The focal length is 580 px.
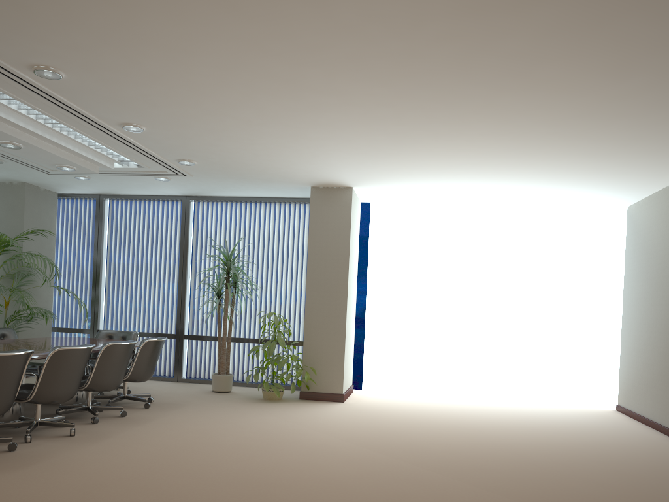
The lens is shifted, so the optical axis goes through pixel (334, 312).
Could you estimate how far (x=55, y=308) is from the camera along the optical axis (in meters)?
9.91

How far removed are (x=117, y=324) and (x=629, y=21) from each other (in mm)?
8539

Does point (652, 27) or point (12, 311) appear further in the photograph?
point (12, 311)

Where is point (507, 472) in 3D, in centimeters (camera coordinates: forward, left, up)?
(484, -146, -135)

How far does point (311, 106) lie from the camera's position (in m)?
4.98

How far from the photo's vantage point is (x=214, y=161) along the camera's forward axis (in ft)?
23.0

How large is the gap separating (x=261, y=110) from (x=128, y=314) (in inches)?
222

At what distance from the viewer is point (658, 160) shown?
20.0 feet

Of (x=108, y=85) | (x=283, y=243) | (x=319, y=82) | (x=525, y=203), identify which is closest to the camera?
(x=319, y=82)

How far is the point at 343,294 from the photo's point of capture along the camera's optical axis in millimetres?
8143

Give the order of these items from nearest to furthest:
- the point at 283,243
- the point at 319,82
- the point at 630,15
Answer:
1. the point at 630,15
2. the point at 319,82
3. the point at 283,243

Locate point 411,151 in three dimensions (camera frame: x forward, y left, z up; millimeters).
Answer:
(6218, -836, 1730)

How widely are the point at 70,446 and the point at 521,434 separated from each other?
15.2 ft

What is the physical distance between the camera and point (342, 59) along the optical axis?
13.1ft

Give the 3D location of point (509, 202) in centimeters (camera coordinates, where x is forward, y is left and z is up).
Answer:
(871, -265, 165)

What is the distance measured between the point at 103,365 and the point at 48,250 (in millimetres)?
4516

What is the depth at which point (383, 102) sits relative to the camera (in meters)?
4.81

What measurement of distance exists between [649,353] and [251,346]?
5.74m

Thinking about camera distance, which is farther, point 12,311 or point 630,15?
point 12,311

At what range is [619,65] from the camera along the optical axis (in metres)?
3.89

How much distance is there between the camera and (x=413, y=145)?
597 cm

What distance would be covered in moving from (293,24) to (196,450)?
138 inches

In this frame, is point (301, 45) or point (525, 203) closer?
point (301, 45)
